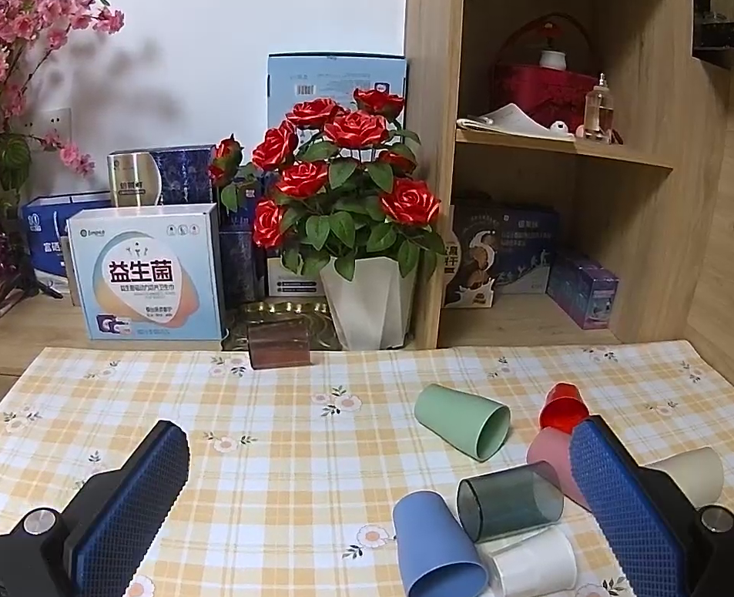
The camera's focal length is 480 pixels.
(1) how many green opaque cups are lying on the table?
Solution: just one
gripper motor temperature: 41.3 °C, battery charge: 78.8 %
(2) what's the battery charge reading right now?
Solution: the battery charge is at 78.8 %.
(3) What's the camera's distance to the blue cup near (438, 552)? Report lengths in millimeters. Just the number.
Solution: 342
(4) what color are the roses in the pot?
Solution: red
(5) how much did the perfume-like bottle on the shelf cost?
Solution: i can't tell what the bottle cost from a photo.
(6) Depth comparison between the surface at (47, 314) and the surface at (373, 384): which is farther?
Solution: surface at (47, 314)
